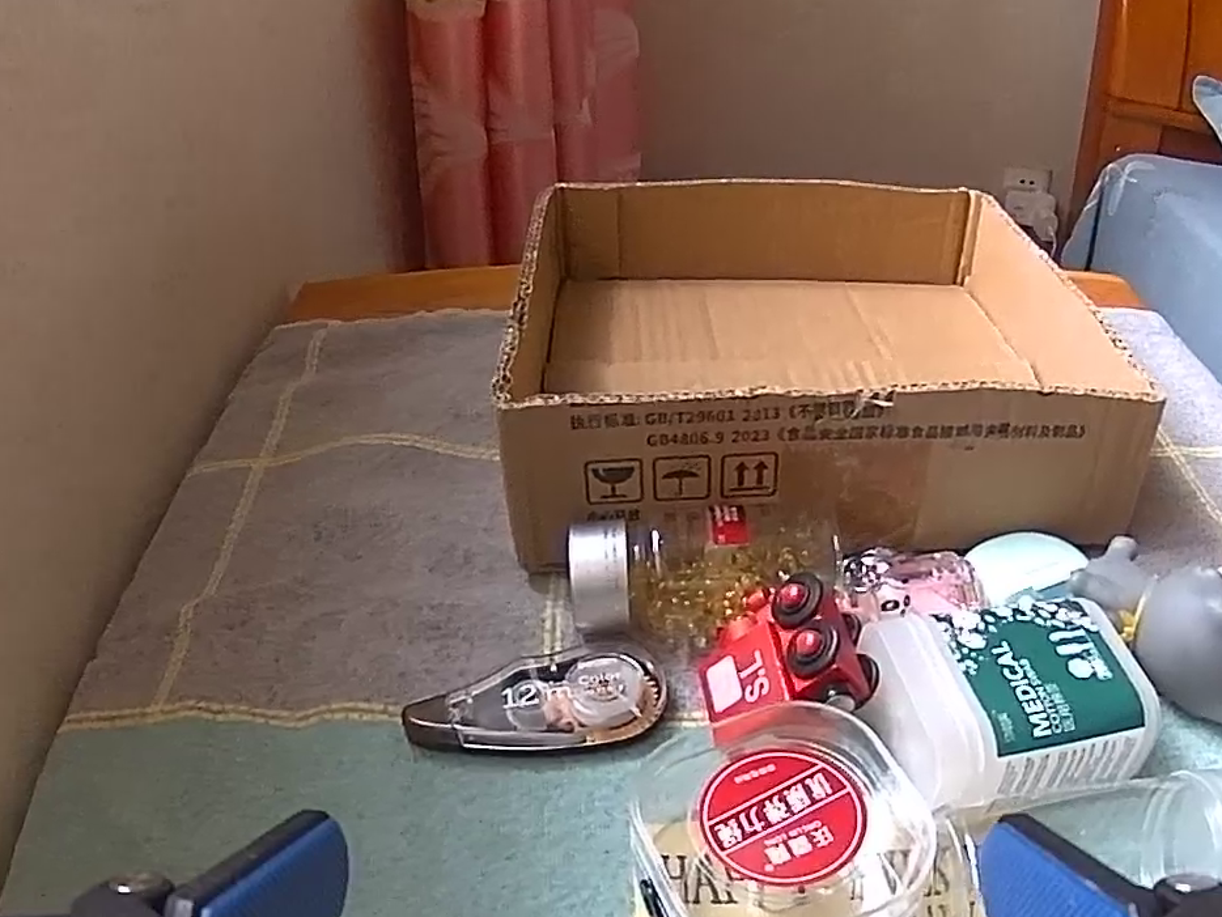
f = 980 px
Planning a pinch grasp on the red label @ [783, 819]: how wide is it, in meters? About 0.045 meters.
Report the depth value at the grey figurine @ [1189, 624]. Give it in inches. About 11.6 inches.
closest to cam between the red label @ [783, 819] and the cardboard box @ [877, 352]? The red label.
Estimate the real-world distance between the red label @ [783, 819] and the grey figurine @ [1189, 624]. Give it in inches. About 6.3 inches.
